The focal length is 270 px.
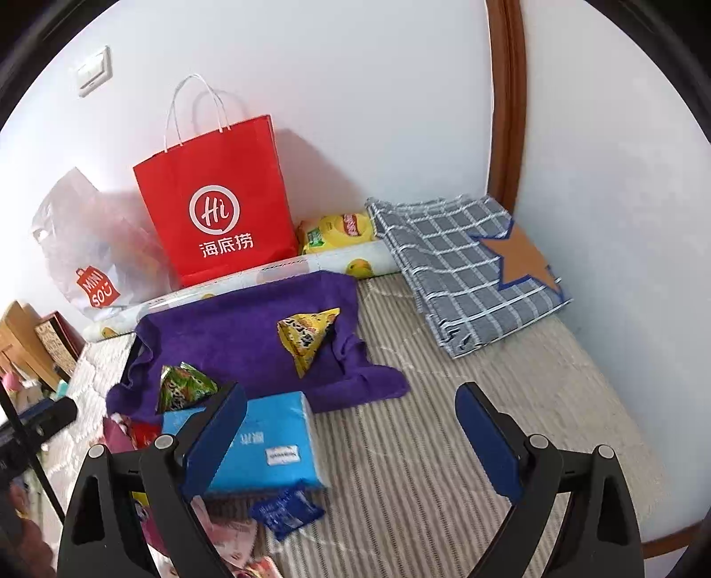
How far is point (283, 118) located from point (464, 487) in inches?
22.74

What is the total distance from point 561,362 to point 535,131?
44.7 cm

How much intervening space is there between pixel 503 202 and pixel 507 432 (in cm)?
63.2

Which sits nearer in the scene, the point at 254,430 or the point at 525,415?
the point at 254,430

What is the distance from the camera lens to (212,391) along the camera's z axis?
294 mm

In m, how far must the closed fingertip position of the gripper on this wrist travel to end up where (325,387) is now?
0.143

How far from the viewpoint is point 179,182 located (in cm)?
31.6

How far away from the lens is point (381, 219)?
41.2 centimetres

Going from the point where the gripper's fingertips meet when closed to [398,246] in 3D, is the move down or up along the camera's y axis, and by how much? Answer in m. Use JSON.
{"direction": "up", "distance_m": 0.126}

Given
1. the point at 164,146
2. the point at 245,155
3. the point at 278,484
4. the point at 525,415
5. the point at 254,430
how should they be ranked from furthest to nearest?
the point at 164,146 → the point at 245,155 → the point at 525,415 → the point at 254,430 → the point at 278,484

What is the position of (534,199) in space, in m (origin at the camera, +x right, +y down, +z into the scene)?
(0.390, -0.234, 0.453)

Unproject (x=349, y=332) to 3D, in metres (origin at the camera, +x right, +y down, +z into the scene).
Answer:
(-0.002, 0.027, 0.315)

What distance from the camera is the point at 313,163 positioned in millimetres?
455

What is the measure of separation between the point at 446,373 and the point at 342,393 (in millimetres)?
129

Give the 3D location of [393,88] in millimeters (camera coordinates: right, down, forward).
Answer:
(77, -403, 375)

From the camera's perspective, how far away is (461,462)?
0.223 metres

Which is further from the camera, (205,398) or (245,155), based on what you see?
(245,155)

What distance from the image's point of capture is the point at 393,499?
20.4 centimetres

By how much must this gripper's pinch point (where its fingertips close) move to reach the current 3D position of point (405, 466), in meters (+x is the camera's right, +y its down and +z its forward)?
(0.051, 0.115, 0.100)

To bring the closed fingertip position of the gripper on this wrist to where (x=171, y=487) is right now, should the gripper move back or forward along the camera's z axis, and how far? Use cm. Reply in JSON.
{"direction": "back", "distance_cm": 8.3}

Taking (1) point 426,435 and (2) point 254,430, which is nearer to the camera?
(2) point 254,430

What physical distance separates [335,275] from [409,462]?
0.278 metres

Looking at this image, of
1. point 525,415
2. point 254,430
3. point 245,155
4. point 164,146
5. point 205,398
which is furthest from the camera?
point 164,146

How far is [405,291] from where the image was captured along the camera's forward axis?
16.78 inches

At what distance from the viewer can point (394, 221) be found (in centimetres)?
41.2

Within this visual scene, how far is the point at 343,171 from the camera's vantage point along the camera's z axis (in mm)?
479

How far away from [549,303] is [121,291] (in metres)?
0.719
